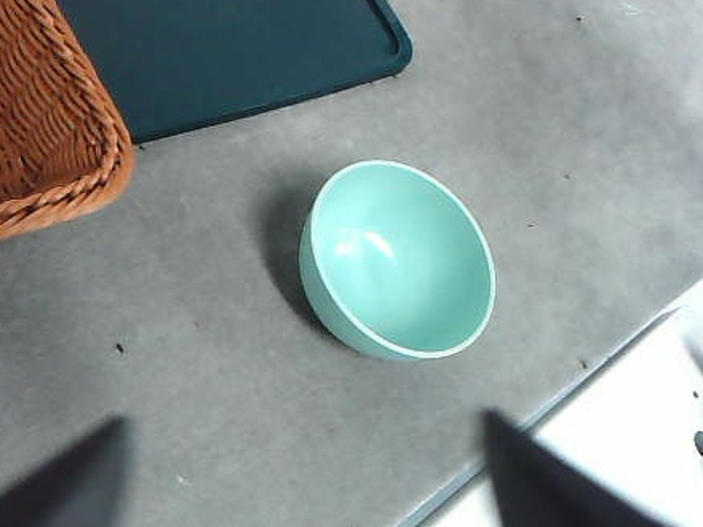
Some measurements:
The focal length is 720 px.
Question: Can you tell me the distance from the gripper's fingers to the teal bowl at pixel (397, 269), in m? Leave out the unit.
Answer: 0.348

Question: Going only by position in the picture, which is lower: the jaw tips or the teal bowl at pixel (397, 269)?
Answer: the jaw tips

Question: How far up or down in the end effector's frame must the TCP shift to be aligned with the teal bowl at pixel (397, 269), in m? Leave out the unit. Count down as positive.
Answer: 0.099

